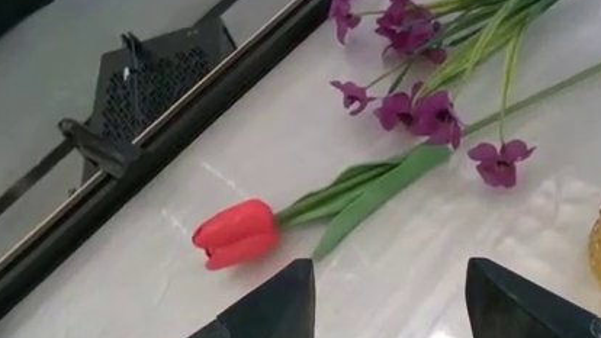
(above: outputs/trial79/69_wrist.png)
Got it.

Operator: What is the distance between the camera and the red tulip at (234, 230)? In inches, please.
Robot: About 10.5 inches.
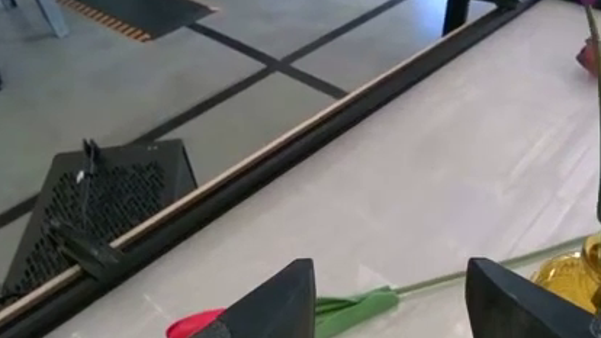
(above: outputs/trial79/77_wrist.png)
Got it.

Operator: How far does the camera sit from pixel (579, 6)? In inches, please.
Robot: About 26.1 inches.
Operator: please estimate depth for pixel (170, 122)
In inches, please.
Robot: About 79.5 inches.
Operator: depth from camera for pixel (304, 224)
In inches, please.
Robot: About 15.6 inches.
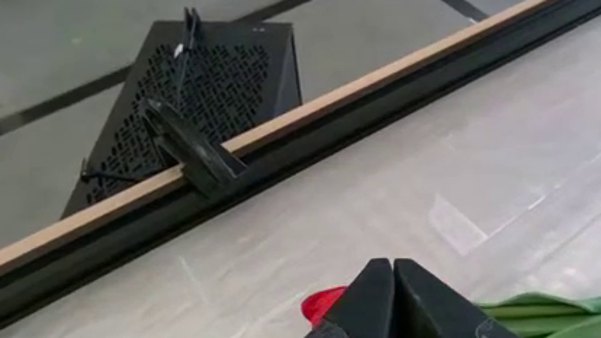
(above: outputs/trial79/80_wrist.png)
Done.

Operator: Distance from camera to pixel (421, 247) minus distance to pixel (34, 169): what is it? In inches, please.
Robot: About -48.4 inches.
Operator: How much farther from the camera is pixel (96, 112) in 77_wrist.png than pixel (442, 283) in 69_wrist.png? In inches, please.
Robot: 74.5 inches.
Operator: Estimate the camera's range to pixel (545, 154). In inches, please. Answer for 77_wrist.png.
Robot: About 17.2 inches.
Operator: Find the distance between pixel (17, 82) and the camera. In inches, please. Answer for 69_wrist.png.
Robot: About 81.6 inches.
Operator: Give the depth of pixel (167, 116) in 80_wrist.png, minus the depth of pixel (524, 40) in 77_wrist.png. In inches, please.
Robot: -14.4 inches.
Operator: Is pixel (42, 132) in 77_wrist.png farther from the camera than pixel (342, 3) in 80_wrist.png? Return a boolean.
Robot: True
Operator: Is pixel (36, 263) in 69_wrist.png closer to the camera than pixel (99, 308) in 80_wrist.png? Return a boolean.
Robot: False
